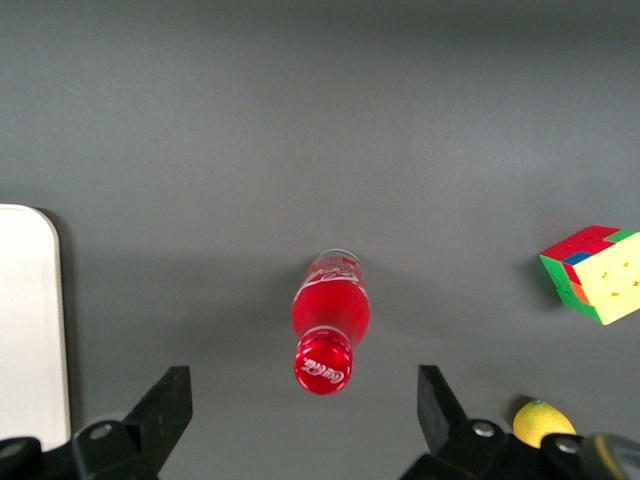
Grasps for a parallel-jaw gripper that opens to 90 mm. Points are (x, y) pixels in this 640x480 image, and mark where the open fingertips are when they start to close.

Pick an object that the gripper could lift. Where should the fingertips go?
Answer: [[278, 331], [369, 334]]

